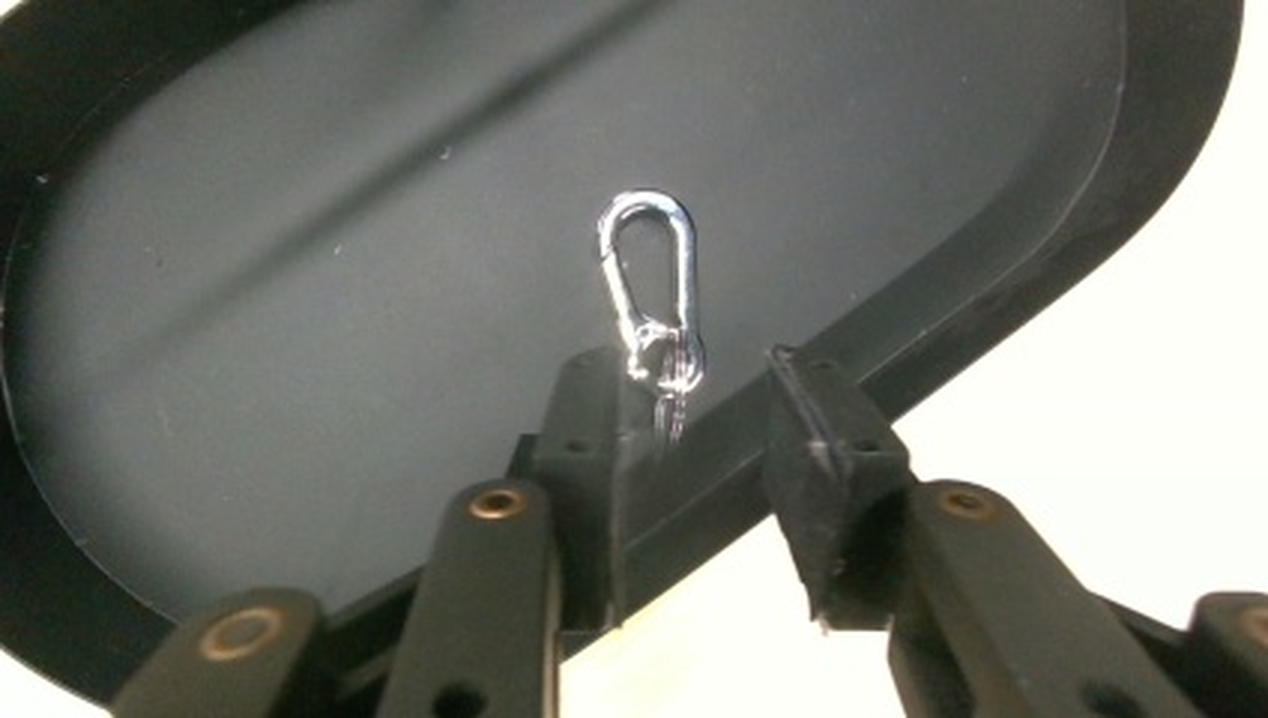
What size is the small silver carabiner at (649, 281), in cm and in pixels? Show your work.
Real size ≈ 4.7 cm
Edge pixels: (643, 194), (658, 391)
Apparent size = √((658 − 643)² + (391 − 194)²) = 198 px
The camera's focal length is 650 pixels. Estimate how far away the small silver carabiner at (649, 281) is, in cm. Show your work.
Depth = focal length × real size ÷ apparent size = 650 × 4.7 ÷ 198 = 15.4 cm
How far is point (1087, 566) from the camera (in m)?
0.172
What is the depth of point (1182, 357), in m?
0.177
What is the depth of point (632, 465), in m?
0.155
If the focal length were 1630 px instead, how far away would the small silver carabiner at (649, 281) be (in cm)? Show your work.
Depth = focal length × real size ÷ apparent size = 1630 × 4.7 ÷ 198 = 38.7 cm
